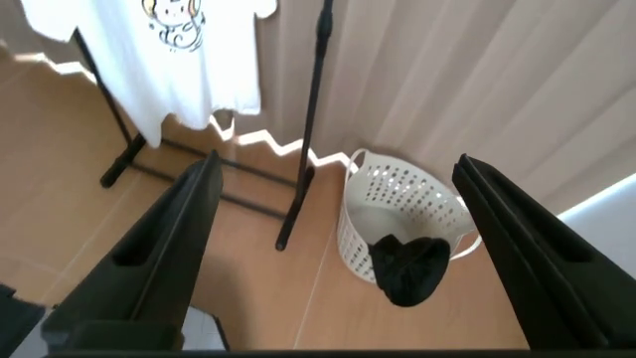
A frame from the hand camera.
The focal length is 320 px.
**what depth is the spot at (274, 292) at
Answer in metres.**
1.153 m from the camera.

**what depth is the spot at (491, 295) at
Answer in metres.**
1.290 m from the camera.

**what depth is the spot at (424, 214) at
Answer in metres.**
1.240 m from the camera.

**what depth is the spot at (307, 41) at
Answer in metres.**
1.020 m from the camera.

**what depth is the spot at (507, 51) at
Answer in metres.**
0.839 m from the camera.

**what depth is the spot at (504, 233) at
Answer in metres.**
0.142 m from the camera.

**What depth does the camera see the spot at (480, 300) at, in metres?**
1.264 m, roughly.

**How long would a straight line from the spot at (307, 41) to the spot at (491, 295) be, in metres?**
Around 1.196 m, point to point.

